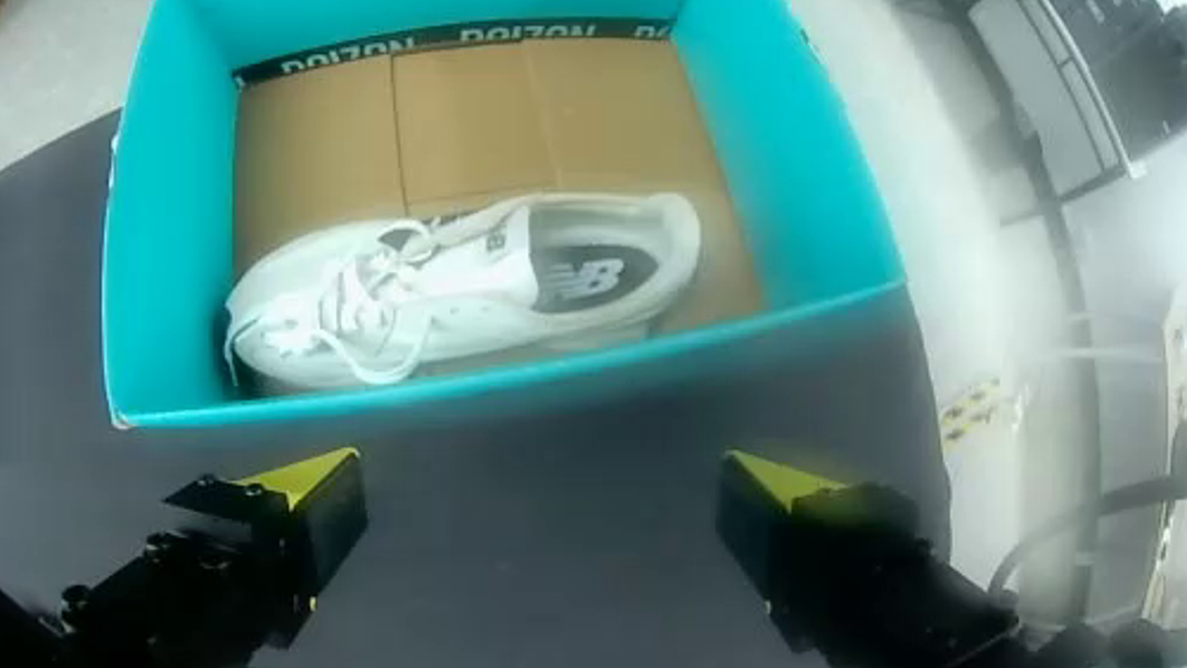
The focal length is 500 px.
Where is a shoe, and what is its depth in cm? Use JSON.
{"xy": [366, 302], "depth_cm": 25.3}
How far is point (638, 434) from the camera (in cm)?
33.7
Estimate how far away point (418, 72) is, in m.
0.378
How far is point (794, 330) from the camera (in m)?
0.372
